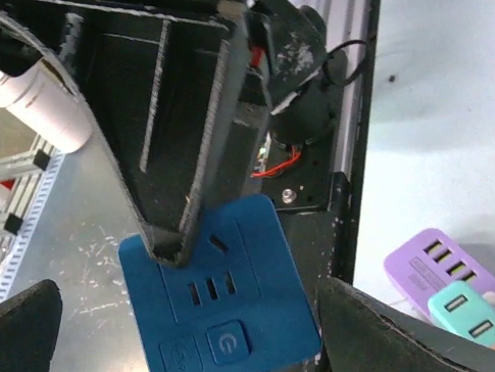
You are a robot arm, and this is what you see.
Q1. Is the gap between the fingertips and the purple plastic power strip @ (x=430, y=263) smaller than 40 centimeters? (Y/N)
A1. Y.

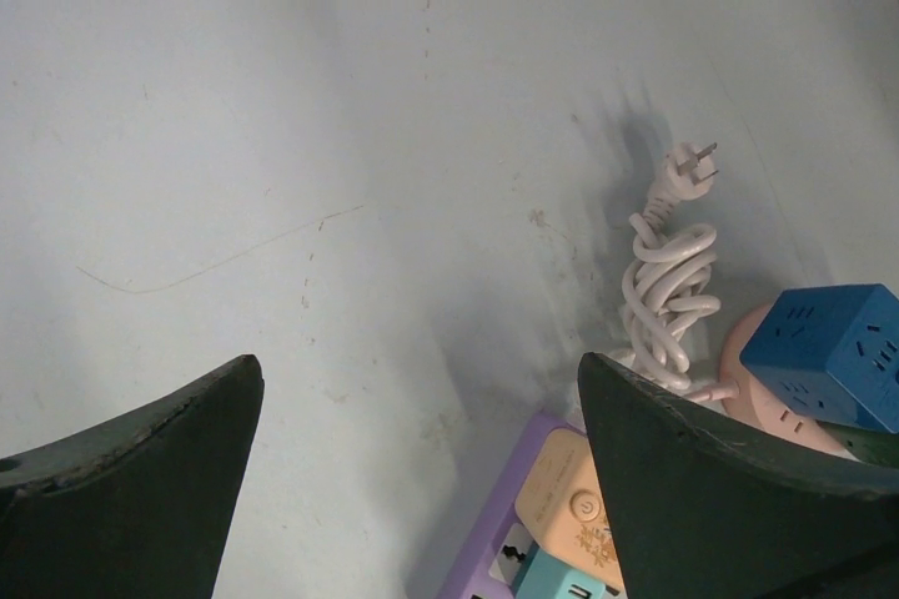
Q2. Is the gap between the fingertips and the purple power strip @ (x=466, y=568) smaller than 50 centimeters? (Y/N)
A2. Y.

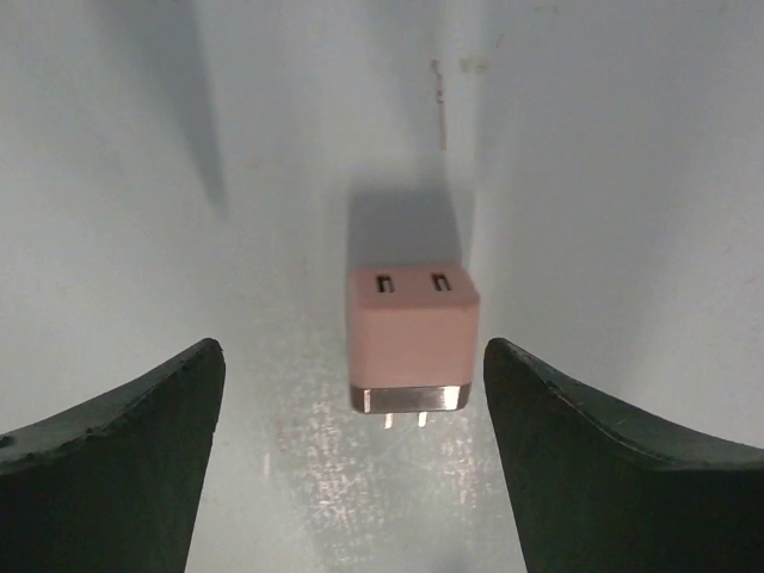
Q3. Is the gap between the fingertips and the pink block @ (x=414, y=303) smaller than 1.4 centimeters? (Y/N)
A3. N.

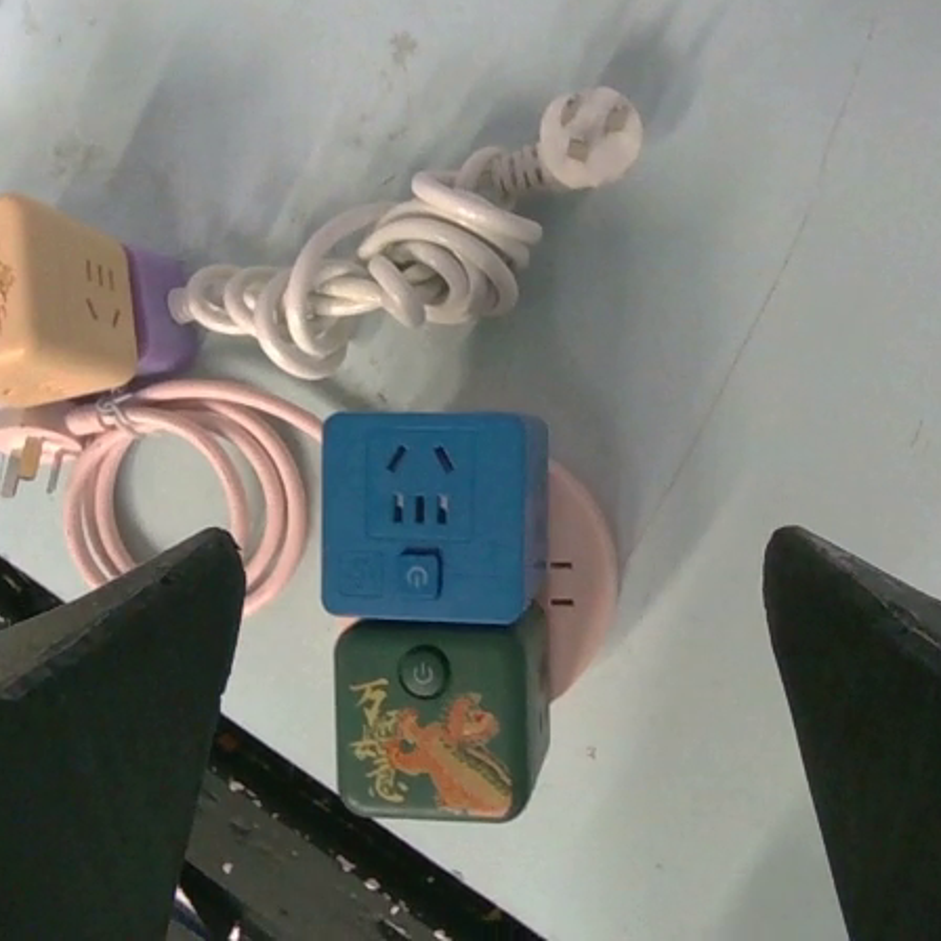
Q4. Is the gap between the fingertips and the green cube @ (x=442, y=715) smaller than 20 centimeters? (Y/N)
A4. Y.

